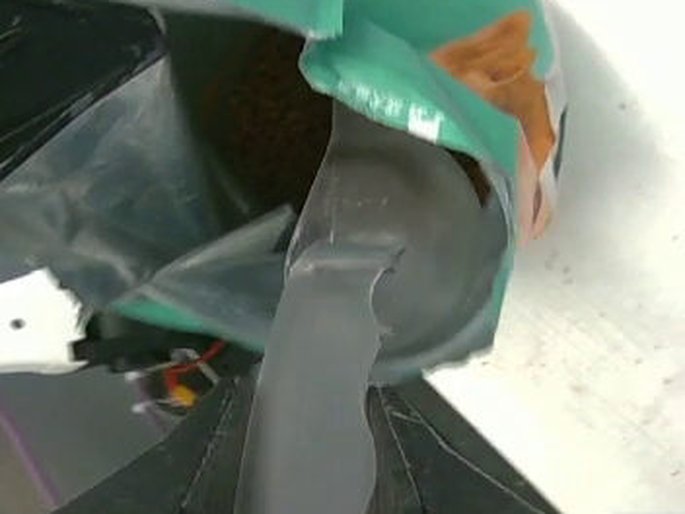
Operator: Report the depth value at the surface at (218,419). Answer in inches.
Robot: Approximately 5 inches.
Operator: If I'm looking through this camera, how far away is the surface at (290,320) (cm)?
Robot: Maybe 15 centimetres.
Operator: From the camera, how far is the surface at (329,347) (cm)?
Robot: 14 centimetres from the camera.
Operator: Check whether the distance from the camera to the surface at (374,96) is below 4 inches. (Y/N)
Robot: N.
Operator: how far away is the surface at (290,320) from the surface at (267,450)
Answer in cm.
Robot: About 3 centimetres.
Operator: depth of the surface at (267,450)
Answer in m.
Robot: Roughly 0.12 metres from the viewpoint.
